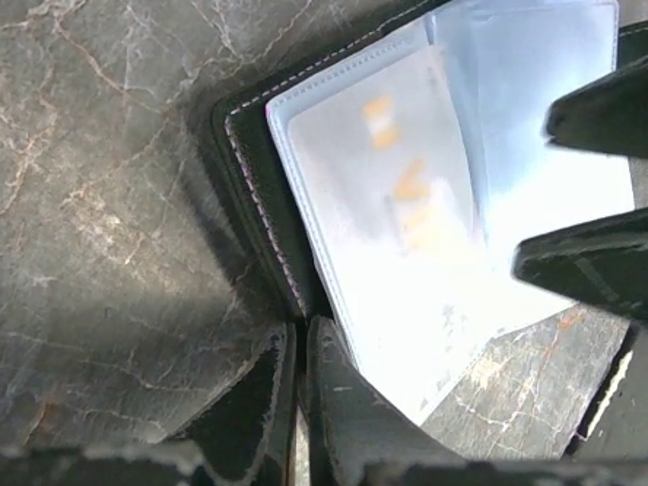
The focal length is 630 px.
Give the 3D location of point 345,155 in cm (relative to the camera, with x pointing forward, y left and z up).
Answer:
(15.0, -0.5, 2.1)

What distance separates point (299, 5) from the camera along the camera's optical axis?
148 millimetres

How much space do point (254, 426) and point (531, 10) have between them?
0.512 feet

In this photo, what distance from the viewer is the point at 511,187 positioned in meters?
0.192

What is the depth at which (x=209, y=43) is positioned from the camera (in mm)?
134

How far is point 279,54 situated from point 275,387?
8.0 cm

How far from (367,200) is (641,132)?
0.243 feet

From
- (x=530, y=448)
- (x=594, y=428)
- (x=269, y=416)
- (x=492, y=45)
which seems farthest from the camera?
(x=594, y=428)

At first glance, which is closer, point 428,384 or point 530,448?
point 428,384

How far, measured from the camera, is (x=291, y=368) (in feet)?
0.372

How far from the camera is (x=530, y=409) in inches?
8.88

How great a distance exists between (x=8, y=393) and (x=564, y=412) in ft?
0.655

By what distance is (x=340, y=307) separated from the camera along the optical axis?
0.494 ft

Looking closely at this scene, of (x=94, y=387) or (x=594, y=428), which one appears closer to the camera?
(x=94, y=387)

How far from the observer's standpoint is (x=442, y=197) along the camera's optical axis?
6.84 inches

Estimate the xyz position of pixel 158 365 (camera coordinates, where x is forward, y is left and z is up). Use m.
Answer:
(0.133, 0.035, -0.026)

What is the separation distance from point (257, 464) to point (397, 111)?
11.2cm

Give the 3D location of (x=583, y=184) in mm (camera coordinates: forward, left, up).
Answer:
(208, -85, 19)

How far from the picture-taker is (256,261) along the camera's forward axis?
14.6cm

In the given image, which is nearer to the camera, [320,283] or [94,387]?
[94,387]

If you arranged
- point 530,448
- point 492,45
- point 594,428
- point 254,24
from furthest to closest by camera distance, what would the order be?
point 594,428 → point 530,448 → point 492,45 → point 254,24

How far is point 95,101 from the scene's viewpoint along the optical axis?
120 millimetres

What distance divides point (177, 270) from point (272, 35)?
5.7 cm
